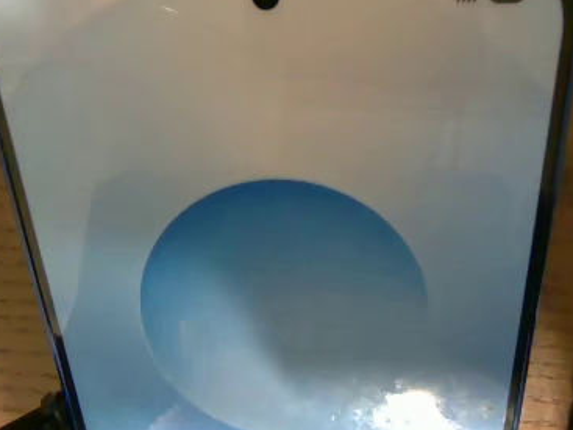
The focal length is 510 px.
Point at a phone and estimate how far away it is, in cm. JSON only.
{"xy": [281, 129], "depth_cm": 6.7}
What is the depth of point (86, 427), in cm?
8.8
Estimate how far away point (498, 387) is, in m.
0.083
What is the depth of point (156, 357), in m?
0.081
